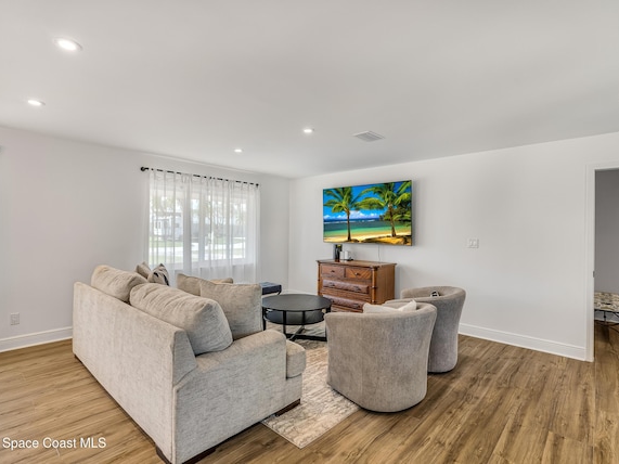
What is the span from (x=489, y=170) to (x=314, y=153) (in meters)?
2.24

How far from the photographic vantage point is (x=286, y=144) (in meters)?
3.87

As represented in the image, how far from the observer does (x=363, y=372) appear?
238 centimetres

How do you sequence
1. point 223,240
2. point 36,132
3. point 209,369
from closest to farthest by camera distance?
1. point 209,369
2. point 36,132
3. point 223,240

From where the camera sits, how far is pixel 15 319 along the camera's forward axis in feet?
11.4

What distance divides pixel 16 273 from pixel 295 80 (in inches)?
146

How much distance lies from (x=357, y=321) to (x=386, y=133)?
2049 mm

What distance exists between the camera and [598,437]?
2133 millimetres

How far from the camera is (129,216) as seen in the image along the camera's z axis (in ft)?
14.0

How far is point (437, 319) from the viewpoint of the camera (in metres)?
2.95

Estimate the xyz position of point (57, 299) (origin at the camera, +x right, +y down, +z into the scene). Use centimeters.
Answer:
(-300, 81, 374)

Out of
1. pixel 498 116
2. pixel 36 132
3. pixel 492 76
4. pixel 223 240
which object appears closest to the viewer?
pixel 492 76

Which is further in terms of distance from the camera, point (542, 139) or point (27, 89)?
point (542, 139)

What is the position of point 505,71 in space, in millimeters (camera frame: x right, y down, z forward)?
(1282, -1052, 2082)

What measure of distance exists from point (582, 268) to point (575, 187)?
88cm

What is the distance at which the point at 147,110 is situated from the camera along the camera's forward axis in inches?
110

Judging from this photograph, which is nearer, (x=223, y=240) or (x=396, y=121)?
(x=396, y=121)

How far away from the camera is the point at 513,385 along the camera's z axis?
2829mm

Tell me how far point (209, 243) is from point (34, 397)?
2.85 metres

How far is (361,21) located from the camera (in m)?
1.61

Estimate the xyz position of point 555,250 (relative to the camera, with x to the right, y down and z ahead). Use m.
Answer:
(2.76, 0.21, 3.58)

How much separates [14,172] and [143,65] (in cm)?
262

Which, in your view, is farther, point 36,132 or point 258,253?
point 258,253
